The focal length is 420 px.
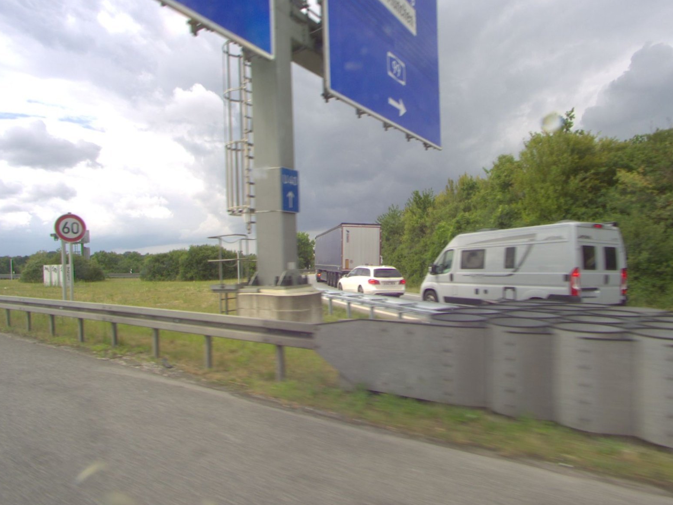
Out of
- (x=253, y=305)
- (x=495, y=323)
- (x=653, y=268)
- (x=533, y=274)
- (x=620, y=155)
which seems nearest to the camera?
(x=495, y=323)

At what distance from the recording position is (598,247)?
935 centimetres

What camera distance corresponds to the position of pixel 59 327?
10104mm

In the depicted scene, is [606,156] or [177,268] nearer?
[606,156]

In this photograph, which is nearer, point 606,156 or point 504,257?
point 504,257

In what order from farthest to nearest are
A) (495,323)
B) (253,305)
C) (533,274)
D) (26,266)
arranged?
(26,266)
(533,274)
(253,305)
(495,323)

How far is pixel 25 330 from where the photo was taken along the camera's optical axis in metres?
9.99

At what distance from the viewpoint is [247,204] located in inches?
375

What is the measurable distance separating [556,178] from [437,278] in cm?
1137

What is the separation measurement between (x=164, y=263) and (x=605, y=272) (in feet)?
146

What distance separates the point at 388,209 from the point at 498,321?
4303 centimetres

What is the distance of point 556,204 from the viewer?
2004 centimetres

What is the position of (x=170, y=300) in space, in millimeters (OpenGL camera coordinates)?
(-7727, -2167, -20291)

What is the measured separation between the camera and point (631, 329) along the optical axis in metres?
3.53

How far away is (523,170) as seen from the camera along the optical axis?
1052 inches

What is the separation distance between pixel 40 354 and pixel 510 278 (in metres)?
9.91

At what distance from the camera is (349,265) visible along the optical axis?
2636 centimetres

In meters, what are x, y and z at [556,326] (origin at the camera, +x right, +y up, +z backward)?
(2.07, -0.67, -3.87)

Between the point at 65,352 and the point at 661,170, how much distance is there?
22.8 meters

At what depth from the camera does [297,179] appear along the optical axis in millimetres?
9244

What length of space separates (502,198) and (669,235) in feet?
29.7

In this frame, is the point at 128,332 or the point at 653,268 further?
the point at 653,268

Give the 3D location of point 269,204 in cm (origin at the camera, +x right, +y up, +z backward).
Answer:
(-140, 99, -915)
